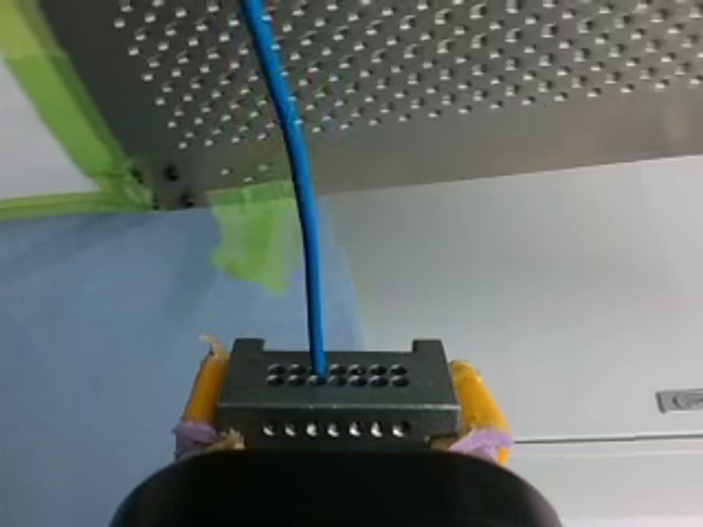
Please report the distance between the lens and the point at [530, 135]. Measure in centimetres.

46.2cm.

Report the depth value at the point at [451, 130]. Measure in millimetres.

About 462mm from the camera.

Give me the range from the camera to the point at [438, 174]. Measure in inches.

19.5in, roughly.

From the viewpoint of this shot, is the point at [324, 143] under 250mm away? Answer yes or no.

no

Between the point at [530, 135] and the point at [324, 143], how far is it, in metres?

approx 0.143m

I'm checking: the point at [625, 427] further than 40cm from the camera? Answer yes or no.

yes

